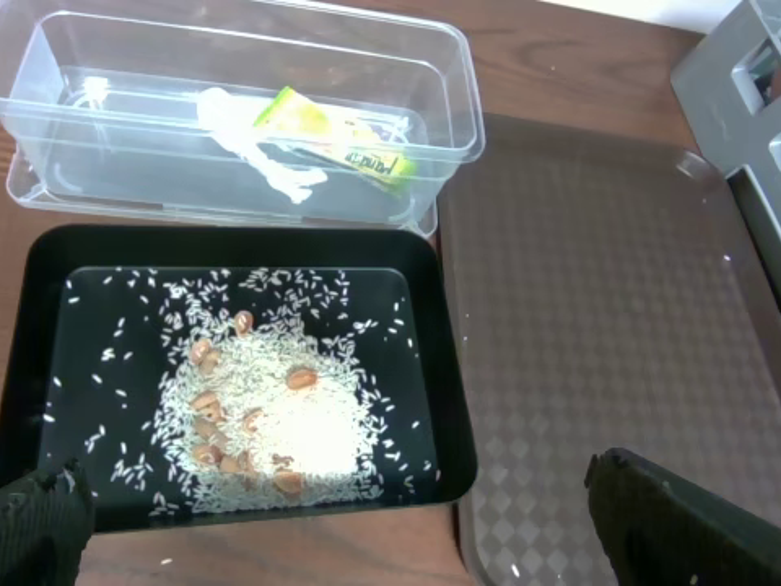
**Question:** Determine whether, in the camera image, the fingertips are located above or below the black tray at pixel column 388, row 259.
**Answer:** below

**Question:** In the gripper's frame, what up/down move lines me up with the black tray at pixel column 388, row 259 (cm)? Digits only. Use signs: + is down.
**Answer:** 8.2

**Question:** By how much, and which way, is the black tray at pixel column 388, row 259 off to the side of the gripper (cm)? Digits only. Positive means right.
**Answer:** 4.0

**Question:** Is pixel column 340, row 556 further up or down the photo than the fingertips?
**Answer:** down

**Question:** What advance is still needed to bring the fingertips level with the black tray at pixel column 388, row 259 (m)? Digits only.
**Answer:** 0.304

